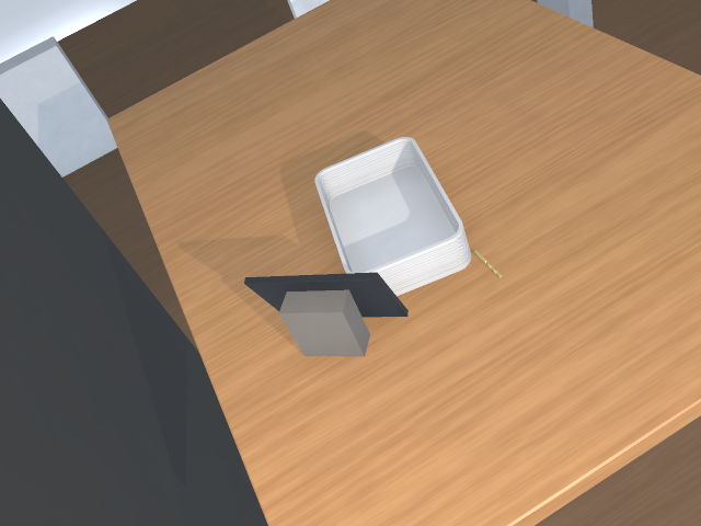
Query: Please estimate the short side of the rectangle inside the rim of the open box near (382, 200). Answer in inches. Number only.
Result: 6
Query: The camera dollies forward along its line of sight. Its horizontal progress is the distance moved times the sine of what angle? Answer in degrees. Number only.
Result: 47
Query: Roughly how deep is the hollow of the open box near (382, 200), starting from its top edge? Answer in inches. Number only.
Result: 2
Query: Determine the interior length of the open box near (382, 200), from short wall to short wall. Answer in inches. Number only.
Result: 9
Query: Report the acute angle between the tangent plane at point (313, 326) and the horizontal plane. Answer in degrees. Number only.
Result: 90
